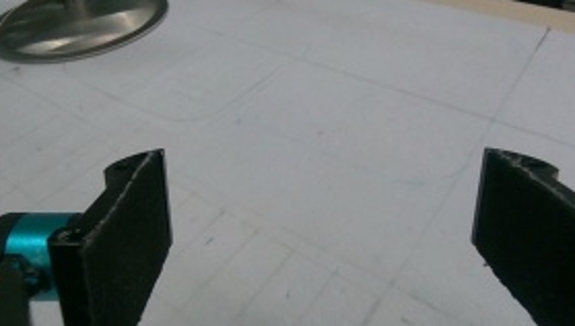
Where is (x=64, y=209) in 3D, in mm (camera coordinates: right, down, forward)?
(-106, 22, 210)

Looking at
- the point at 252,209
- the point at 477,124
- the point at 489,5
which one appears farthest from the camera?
the point at 489,5

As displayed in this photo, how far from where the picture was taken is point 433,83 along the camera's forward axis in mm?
279

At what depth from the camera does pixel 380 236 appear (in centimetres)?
19.3

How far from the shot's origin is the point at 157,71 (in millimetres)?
302

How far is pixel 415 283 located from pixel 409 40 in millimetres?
201

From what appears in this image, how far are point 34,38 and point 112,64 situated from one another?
0.248ft

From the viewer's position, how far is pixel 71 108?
274 mm

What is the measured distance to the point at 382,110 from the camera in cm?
26.0

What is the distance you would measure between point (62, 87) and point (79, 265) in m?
0.265

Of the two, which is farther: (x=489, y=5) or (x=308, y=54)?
(x=489, y=5)

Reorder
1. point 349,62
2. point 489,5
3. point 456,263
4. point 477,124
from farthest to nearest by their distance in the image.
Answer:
point 489,5 > point 349,62 > point 477,124 > point 456,263

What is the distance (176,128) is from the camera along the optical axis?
0.831 feet

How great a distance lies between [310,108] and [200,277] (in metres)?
0.125

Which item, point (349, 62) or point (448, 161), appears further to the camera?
point (349, 62)

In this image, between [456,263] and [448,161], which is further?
[448,161]

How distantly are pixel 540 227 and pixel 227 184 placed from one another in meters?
0.156

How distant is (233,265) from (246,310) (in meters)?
0.022

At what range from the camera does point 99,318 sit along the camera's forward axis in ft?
0.221

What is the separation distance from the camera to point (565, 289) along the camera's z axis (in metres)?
0.077

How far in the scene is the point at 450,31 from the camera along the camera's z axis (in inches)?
12.93

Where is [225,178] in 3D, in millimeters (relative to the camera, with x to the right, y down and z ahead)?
(-31, 8, 222)

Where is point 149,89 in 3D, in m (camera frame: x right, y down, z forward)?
(-0.089, -0.047, 0.286)
